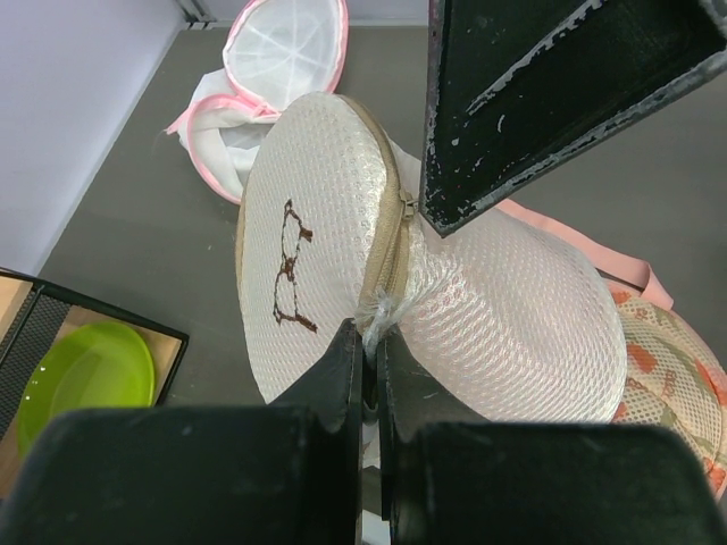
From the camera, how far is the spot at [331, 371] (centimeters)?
That's 9.7cm.
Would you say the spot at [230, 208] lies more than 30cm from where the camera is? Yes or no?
yes
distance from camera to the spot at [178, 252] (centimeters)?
48.6cm, roughly.
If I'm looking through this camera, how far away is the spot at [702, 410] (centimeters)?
Close to 27.3cm.
